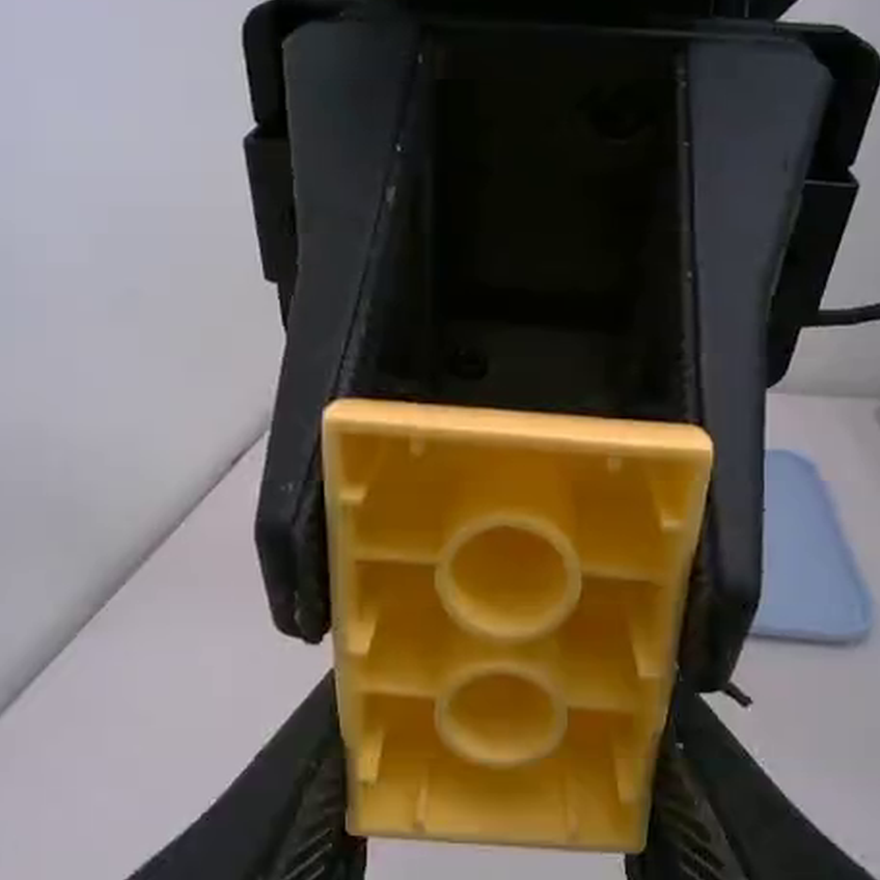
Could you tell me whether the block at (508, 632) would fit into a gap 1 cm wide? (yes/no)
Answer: No
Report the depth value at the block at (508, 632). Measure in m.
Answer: Roughly 0.071 m
